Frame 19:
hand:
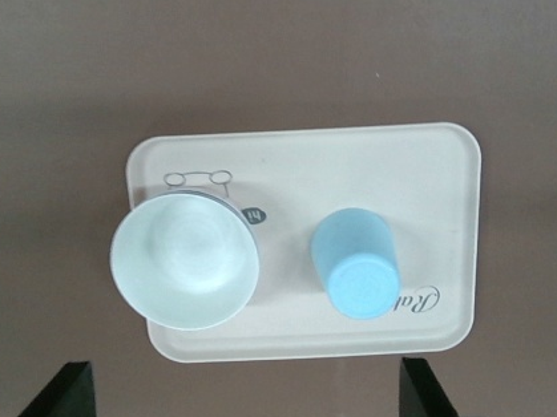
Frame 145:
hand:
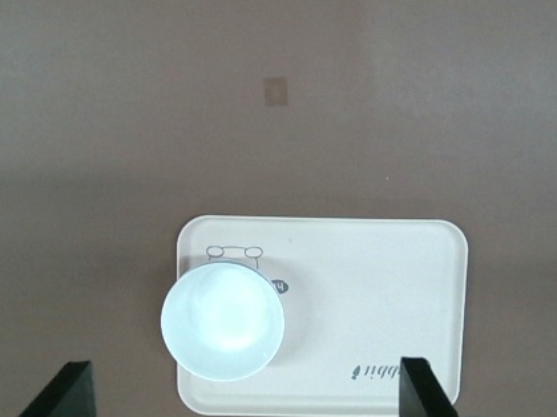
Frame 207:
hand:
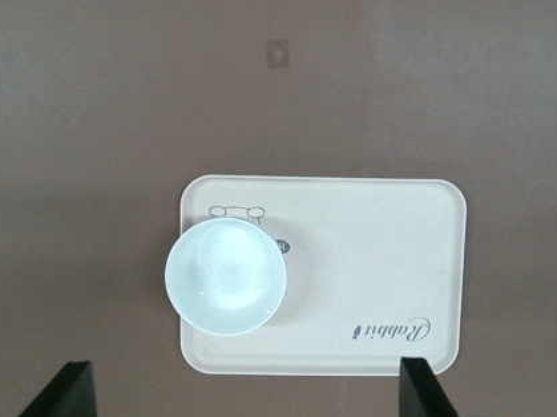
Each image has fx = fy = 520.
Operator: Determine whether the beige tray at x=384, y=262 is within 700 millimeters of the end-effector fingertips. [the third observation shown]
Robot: Yes
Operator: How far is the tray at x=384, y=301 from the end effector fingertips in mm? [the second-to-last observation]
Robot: About 417 millimeters
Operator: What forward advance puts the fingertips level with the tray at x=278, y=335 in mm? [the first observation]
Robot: About 322 millimeters
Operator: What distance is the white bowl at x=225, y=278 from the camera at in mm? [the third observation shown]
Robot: About 549 millimeters
